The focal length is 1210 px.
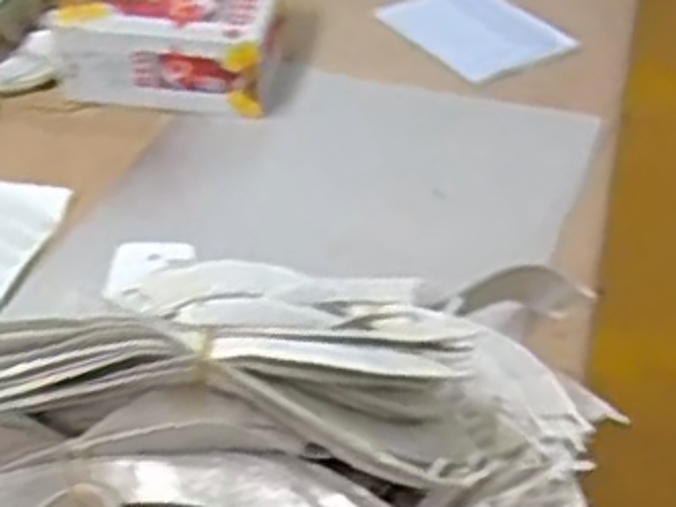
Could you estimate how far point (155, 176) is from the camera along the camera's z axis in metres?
0.82

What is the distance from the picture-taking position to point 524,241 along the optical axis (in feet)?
2.62

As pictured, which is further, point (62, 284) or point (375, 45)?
point (375, 45)

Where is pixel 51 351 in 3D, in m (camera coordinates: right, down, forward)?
(-0.128, 0.044, 0.532)

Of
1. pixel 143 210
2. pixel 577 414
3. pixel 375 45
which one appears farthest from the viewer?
pixel 375 45

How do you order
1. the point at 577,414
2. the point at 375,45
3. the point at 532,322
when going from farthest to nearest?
the point at 375,45, the point at 532,322, the point at 577,414

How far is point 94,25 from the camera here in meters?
0.87

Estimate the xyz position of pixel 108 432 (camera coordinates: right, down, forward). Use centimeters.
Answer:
(-10.2, 8.0, 53.2)

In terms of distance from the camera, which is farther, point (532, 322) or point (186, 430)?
point (532, 322)

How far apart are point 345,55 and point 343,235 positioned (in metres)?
0.23

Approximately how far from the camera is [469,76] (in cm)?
93.9

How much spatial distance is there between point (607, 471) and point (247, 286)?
2.955ft

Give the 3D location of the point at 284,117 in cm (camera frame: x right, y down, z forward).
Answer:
(-3.8, -9.6, 85.3)

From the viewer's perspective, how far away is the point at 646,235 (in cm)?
193.5

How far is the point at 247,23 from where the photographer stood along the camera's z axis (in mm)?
864

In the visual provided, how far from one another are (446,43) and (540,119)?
0.506ft

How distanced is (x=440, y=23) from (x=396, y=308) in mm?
396

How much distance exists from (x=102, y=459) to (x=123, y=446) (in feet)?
0.03

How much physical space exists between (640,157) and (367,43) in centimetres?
107.3

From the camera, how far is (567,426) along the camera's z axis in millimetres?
625

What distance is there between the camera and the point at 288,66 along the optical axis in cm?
92.9

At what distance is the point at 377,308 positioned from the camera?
67.1 cm

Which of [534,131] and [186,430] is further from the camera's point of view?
[534,131]
